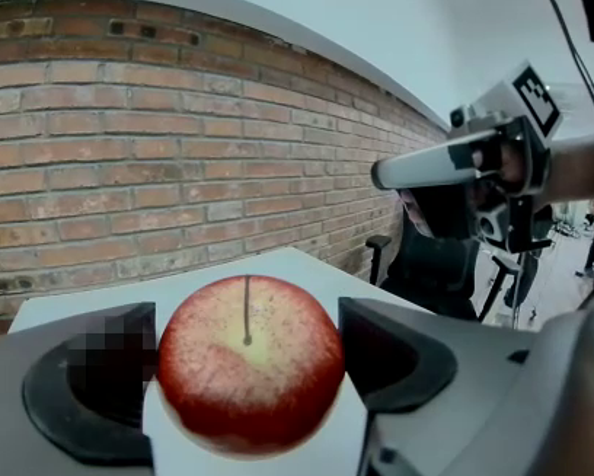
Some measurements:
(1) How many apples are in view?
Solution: One
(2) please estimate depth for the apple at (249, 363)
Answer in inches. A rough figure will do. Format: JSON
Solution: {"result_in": 3}
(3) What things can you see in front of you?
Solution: I can see an apple, a white table, a brick wall, a black office chair and a hand holding a device with a square marker on it.
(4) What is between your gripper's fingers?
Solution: A red apple
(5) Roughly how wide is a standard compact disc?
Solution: About 12 cm
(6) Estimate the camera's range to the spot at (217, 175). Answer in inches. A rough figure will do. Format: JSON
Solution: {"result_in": 21}
